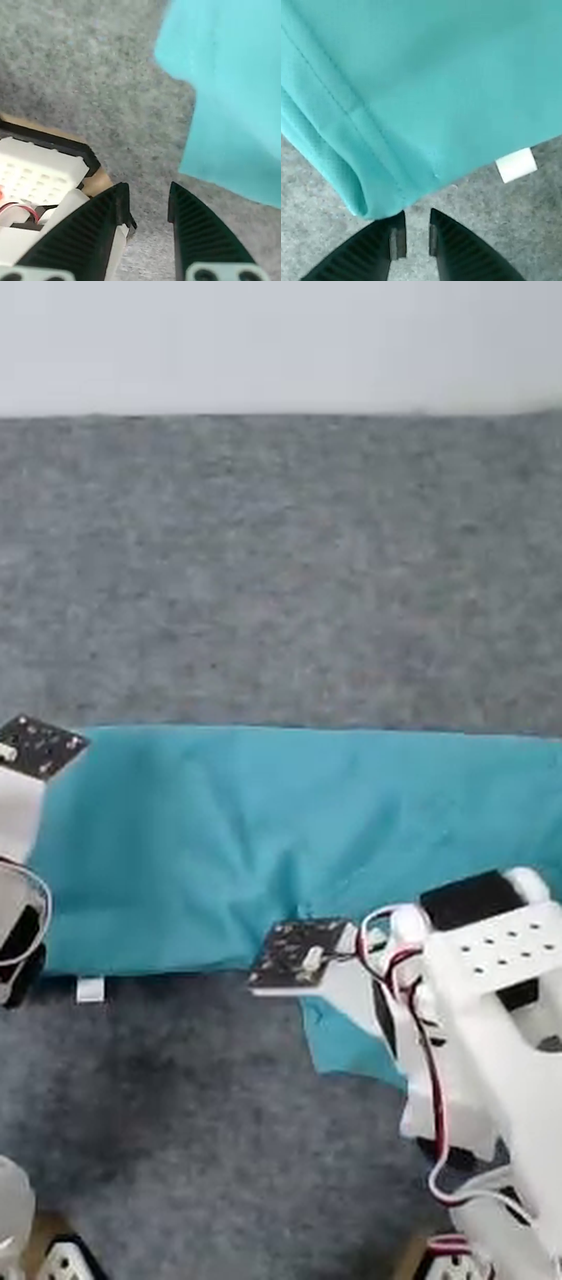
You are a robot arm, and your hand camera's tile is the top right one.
The small white tag at (516, 166) — depth? Answer: about 128 mm
How wide is the small white tag at (516, 166), so I know how far to open the claw? Answer: about 15 mm
